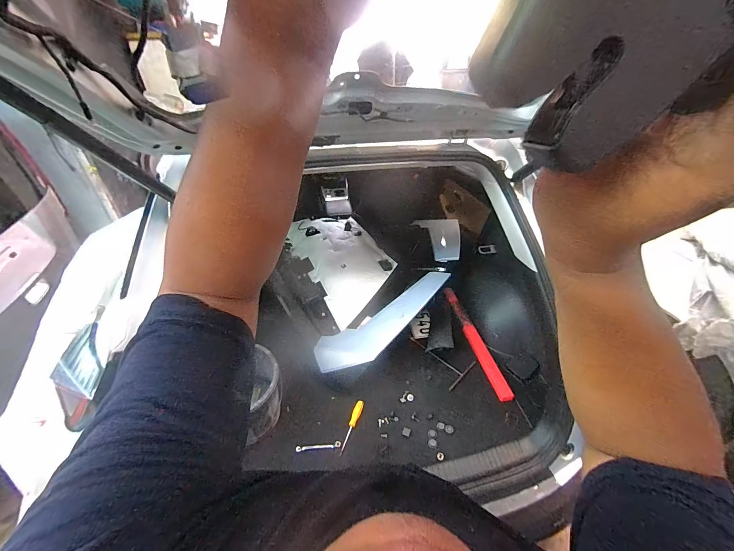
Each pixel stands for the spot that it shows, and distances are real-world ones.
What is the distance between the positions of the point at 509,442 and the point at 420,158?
37.14 inches

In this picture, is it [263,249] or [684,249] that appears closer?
[263,249]

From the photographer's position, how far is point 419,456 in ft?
3.112

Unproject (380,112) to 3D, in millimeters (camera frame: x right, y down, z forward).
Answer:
(37, -444, 869)

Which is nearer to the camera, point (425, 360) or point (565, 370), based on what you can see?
point (565, 370)

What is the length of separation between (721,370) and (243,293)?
1689 mm

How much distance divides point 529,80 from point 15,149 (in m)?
2.356

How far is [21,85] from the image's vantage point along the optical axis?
50.6cm

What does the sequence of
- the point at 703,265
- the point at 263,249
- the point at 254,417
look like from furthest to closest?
the point at 703,265
the point at 254,417
the point at 263,249

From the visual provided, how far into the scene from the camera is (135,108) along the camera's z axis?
2.165 ft

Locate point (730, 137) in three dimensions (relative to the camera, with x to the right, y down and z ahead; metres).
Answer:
(0.141, -0.054, 0.124)

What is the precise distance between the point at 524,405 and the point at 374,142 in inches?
38.11

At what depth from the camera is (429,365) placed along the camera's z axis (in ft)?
3.885

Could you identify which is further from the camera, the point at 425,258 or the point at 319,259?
the point at 319,259

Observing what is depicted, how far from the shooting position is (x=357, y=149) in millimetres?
1013

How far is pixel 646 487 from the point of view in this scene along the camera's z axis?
0.846 ft

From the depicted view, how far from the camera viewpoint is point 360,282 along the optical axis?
141.2 cm

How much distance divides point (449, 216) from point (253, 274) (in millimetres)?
1719

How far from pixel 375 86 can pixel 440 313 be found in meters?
0.896

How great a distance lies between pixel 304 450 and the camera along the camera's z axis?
961mm

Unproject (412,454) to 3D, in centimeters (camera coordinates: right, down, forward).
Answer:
(13.7, 53.5, 95.2)

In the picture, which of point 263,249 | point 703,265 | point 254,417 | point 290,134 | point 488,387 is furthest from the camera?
point 703,265

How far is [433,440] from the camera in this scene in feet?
3.211
